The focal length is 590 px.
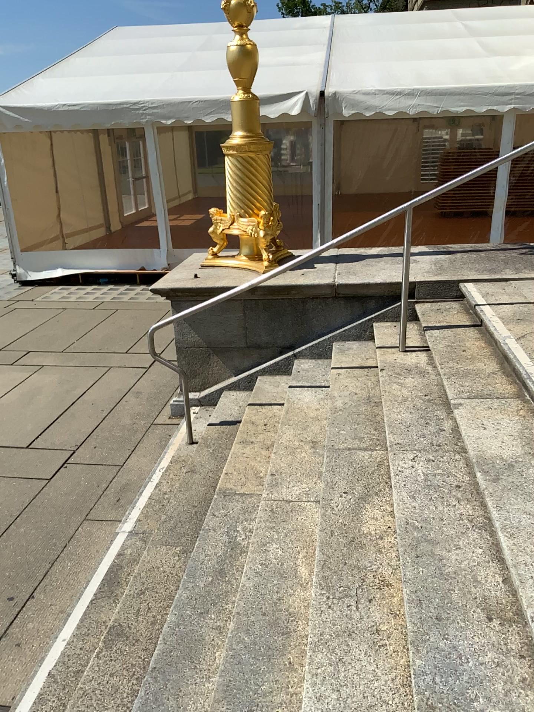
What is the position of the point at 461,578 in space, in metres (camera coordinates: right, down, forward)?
(0.62, 0.73, 1.88)

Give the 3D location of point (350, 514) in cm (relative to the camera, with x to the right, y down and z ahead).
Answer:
(36, 70, 250)

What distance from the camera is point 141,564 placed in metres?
2.92

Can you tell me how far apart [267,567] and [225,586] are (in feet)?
0.67

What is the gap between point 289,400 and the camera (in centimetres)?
410

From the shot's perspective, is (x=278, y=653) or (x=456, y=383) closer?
(x=278, y=653)

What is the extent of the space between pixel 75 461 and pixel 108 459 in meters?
0.25

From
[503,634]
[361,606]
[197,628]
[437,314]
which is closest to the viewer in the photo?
[503,634]

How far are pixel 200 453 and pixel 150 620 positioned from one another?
4.62 feet

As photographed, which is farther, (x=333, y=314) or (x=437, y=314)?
(x=333, y=314)

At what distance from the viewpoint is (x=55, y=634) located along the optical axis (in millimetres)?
2729

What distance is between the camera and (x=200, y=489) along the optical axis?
11.3 feet

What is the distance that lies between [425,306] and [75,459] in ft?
9.28

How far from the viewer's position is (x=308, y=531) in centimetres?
254

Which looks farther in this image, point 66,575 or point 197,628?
point 66,575

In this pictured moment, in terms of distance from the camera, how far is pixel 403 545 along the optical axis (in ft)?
6.74

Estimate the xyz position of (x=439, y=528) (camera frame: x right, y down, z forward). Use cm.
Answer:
(62, 65, 212)

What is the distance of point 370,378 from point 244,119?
235 cm

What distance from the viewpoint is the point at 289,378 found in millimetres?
4457

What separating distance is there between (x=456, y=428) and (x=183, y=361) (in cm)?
265

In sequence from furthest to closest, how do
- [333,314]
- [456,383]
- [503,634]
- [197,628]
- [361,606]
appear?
[333,314], [456,383], [197,628], [361,606], [503,634]

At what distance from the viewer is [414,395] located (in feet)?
10.5

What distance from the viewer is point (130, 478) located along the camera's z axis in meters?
4.12
